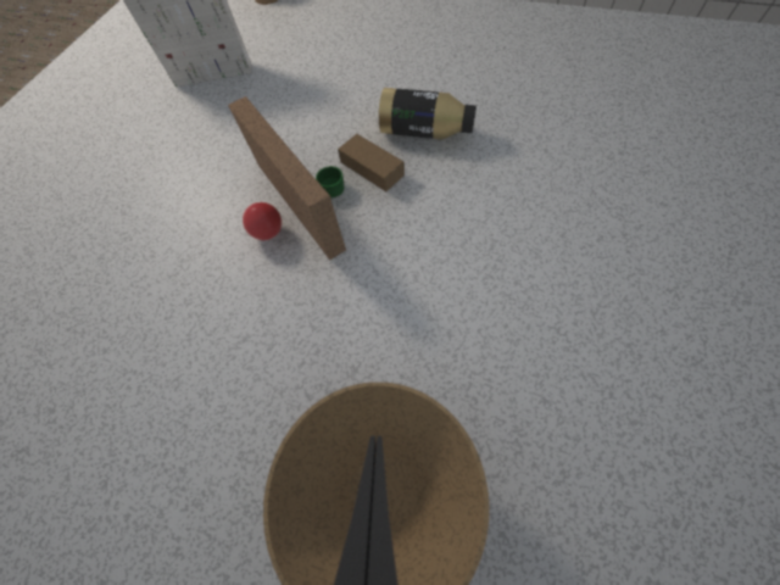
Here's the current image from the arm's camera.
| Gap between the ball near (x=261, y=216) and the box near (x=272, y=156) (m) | 0.015 |
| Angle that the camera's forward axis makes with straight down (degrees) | 27 |
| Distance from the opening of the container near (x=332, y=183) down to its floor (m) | 0.015 |
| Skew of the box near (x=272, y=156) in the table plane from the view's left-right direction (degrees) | 55 |
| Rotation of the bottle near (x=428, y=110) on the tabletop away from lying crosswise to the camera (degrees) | 13 |
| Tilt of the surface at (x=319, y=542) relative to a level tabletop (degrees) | 53 |
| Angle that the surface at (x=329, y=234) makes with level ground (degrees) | 90 |
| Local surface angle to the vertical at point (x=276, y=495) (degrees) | 22 |
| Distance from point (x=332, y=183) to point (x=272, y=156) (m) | 0.097 |
